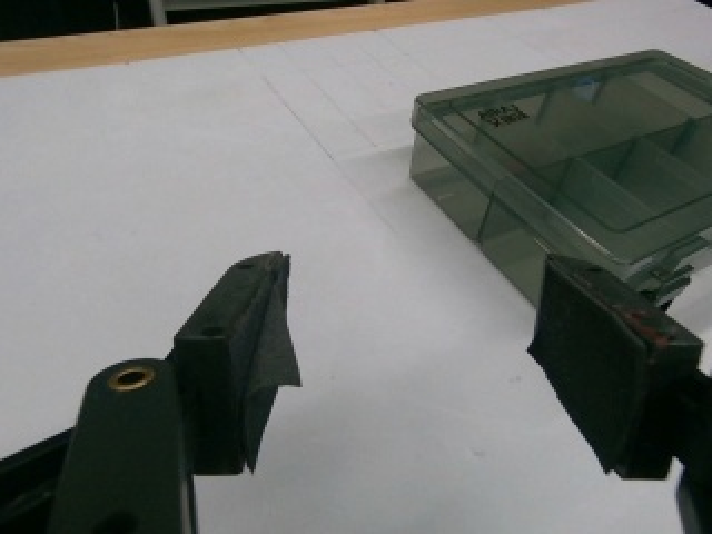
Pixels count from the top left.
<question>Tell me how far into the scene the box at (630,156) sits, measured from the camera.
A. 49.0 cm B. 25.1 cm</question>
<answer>B.</answer>
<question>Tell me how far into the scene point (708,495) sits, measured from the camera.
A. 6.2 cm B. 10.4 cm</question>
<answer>A.</answer>
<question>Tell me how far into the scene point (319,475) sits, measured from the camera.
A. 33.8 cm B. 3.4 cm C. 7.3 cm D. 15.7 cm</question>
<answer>D.</answer>
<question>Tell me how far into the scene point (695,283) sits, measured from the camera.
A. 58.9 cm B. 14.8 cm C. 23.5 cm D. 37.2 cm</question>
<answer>C.</answer>
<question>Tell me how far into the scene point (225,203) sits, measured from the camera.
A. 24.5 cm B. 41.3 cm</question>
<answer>A.</answer>
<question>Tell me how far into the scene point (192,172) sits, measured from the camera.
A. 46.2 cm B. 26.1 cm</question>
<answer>B.</answer>
